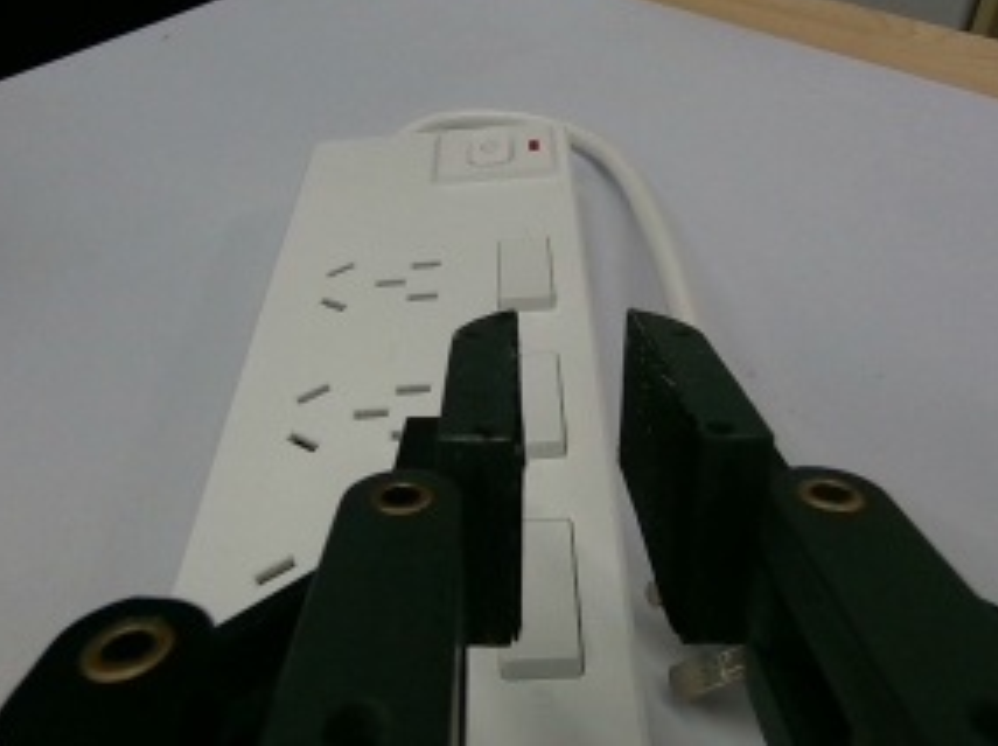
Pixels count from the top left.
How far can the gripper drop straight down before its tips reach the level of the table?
approximately 6.9 centimetres

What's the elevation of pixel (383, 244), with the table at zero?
approximately 2.4 centimetres

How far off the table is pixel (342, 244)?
approximately 2.4 centimetres

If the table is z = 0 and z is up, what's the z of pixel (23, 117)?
approximately 0.0 centimetres

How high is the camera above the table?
approximately 15.3 centimetres

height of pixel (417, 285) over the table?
approximately 2.5 centimetres

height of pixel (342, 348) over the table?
approximately 2.5 centimetres

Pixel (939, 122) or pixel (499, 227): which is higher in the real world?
pixel (499, 227)

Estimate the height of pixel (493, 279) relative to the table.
approximately 2.4 centimetres

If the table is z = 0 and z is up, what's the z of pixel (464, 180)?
approximately 2.5 centimetres

